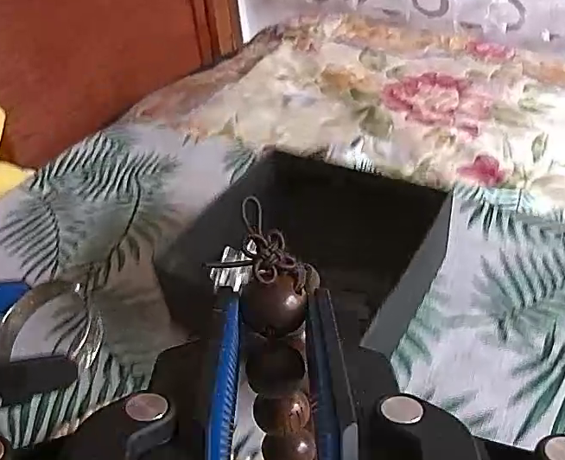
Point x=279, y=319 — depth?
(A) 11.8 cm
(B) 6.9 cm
A
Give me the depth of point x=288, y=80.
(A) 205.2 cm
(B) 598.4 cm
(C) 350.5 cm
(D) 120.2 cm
D
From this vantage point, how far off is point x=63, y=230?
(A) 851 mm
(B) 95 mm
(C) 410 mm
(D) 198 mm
C
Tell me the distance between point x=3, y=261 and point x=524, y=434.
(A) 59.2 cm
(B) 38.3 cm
B
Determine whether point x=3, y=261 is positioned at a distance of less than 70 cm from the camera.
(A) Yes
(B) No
A
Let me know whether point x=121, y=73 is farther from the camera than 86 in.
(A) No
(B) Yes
A
